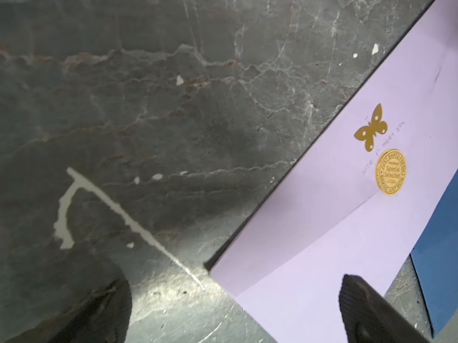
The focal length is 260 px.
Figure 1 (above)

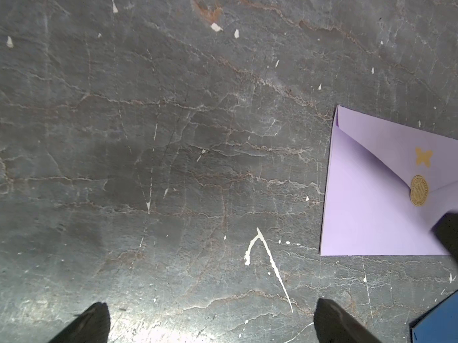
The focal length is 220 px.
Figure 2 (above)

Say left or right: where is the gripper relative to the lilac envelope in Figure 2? left
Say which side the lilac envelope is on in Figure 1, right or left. right
